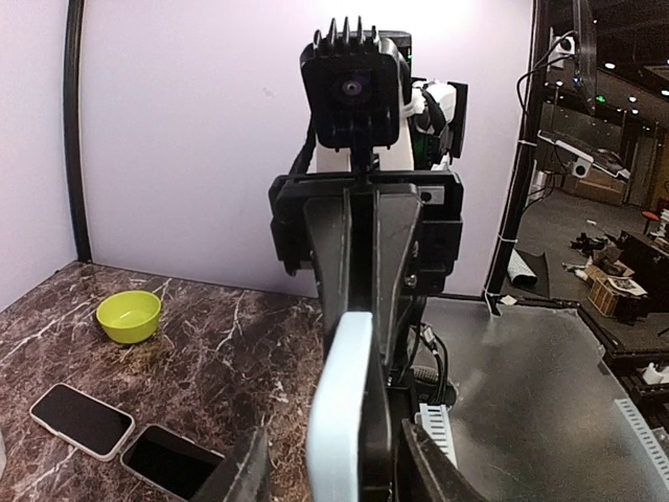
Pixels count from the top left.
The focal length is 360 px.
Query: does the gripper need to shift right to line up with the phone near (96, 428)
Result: No.
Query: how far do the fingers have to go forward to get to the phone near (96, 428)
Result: Approx. 16.2 cm.
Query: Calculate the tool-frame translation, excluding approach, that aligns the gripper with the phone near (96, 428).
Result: 28.5 cm left; 24.9 cm down.
